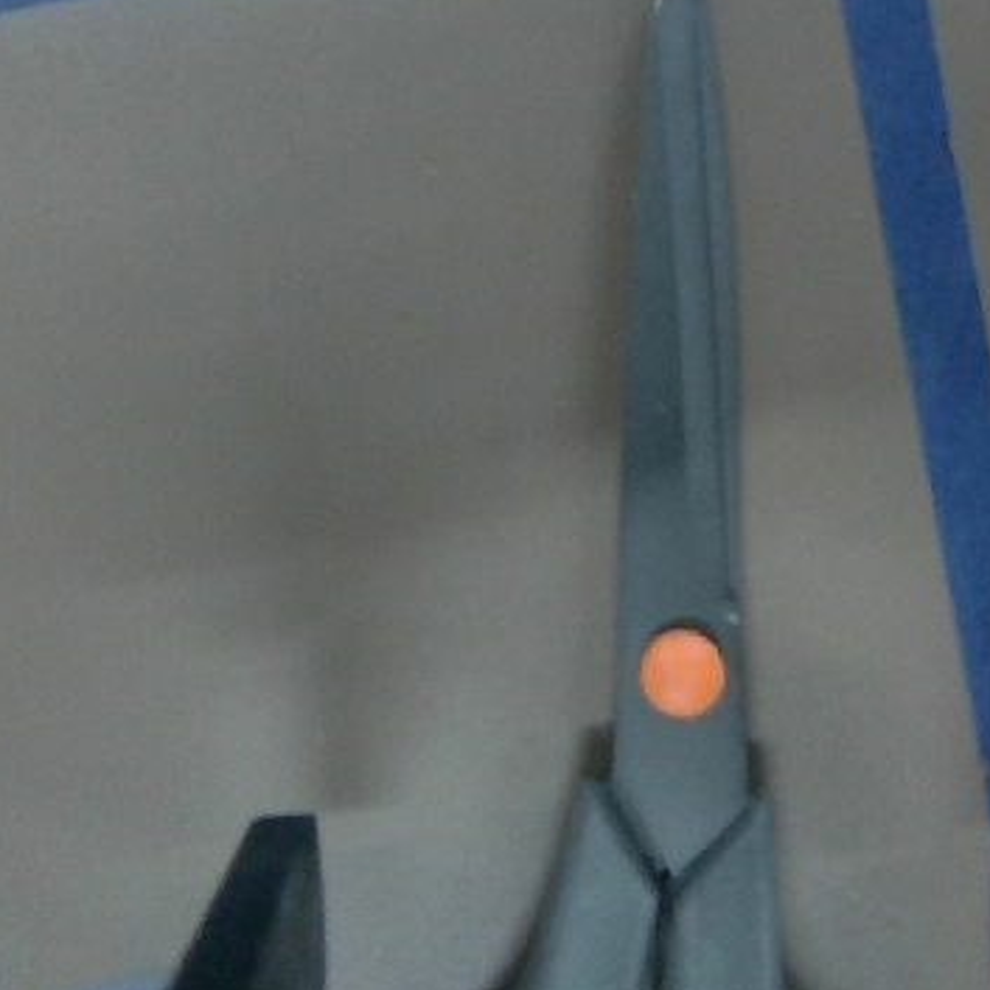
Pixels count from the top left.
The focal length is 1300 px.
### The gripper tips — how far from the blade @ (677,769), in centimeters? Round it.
1 centimeter

